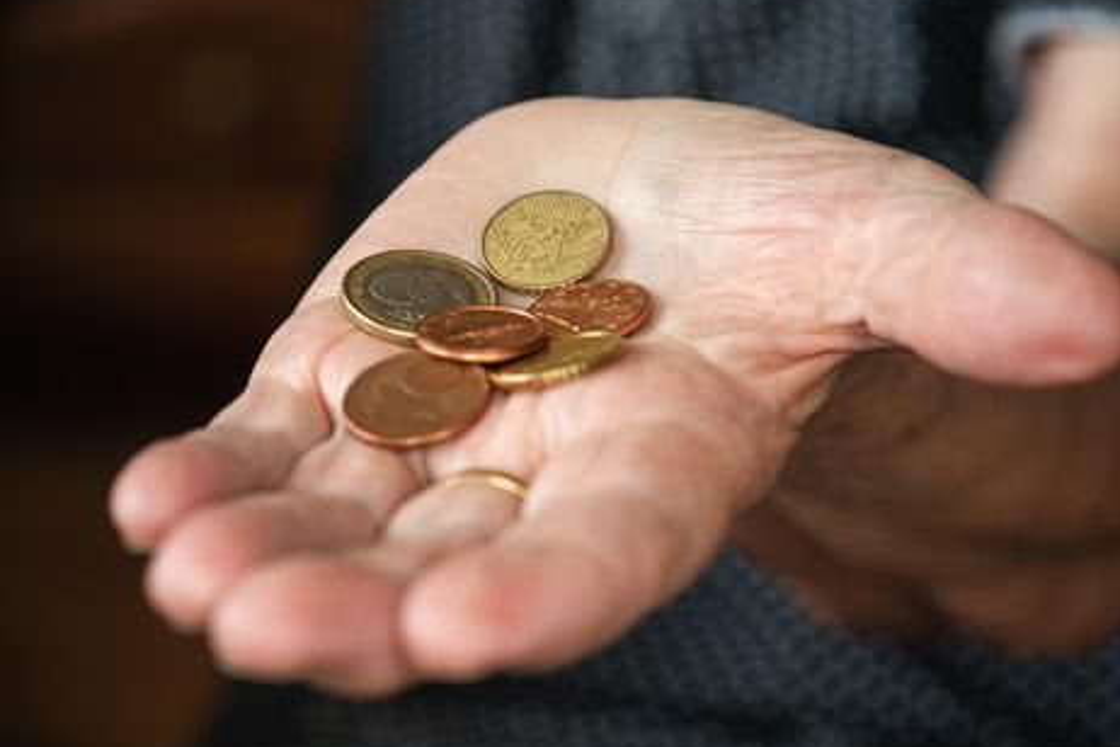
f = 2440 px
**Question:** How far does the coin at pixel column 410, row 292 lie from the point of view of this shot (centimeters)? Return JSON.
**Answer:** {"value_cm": 37.2}

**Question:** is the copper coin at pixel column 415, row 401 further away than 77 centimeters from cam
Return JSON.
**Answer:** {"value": false}

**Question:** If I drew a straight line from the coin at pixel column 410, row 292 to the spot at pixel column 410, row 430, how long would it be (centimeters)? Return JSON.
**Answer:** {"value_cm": 3.8}

